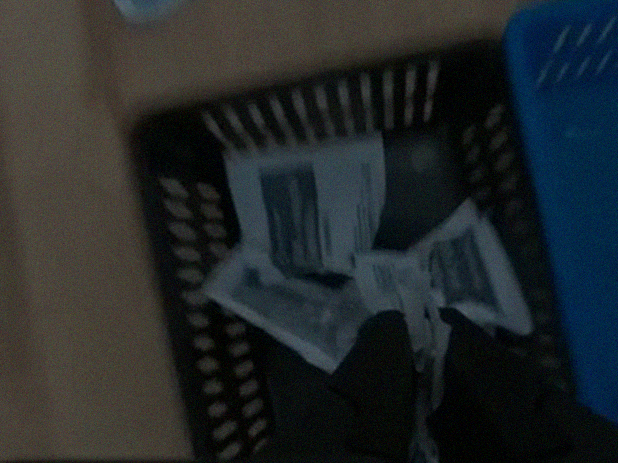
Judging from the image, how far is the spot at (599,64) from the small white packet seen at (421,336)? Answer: About 0.150 m.
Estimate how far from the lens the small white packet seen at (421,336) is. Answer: About 0.091 m.
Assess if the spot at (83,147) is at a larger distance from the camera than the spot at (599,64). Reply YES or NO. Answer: YES.
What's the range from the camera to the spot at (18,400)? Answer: About 0.232 m.
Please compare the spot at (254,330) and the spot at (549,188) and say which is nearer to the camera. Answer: The spot at (549,188).
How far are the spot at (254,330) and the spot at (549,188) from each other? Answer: About 0.112 m.
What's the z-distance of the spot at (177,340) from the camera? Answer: About 0.176 m.
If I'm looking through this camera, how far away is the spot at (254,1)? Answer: About 0.228 m.
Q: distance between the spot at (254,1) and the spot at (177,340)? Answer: About 0.129 m.
